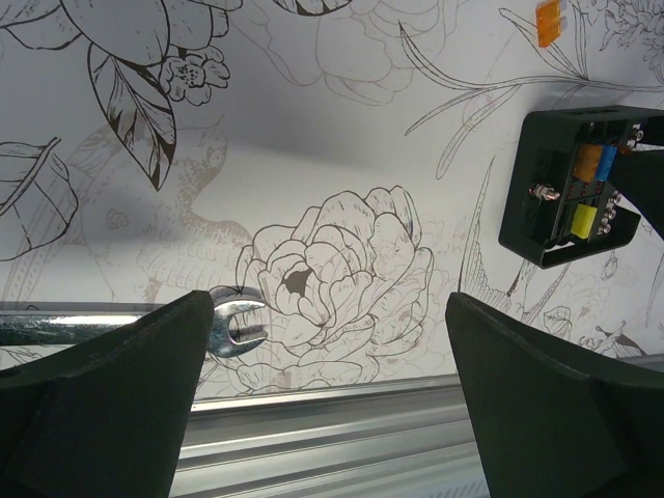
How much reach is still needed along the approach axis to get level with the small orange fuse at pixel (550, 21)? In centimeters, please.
It's 13.7 cm.

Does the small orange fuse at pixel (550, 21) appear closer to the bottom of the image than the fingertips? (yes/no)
No.

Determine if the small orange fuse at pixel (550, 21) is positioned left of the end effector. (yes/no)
No

